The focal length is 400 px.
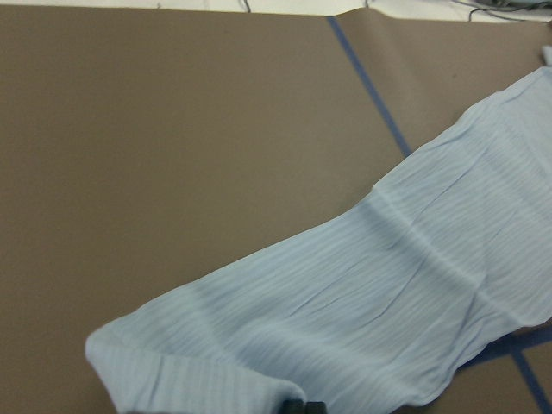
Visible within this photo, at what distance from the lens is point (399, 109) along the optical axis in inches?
16.16

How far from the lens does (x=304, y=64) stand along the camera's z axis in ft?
1.391

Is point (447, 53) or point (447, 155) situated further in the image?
point (447, 53)

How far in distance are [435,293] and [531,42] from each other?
472mm

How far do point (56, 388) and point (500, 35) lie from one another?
644 mm

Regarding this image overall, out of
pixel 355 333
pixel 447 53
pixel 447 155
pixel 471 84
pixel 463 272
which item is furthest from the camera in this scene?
pixel 447 53

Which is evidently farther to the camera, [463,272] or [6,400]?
[463,272]

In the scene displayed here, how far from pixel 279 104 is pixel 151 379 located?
271 millimetres

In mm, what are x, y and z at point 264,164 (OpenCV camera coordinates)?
(-10, -37, 331)

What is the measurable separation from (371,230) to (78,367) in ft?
0.704

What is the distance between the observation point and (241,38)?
1.409 feet

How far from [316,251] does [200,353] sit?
10.6 cm

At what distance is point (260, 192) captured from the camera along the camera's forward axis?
1.024ft

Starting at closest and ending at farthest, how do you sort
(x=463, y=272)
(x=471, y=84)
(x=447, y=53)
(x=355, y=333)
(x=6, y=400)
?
(x=6, y=400) → (x=355, y=333) → (x=463, y=272) → (x=471, y=84) → (x=447, y=53)

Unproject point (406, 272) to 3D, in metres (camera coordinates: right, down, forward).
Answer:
(0.095, 0.046, 0.294)

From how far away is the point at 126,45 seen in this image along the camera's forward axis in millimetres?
385

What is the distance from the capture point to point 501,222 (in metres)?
0.343

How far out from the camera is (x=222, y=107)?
0.362 metres

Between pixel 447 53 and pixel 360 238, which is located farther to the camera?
pixel 447 53

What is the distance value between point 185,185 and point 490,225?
0.253 meters

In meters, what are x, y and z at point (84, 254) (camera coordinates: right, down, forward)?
(-0.122, 0.028, 0.255)

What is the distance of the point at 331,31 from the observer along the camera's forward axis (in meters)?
0.474

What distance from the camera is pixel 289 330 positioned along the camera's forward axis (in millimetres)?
252
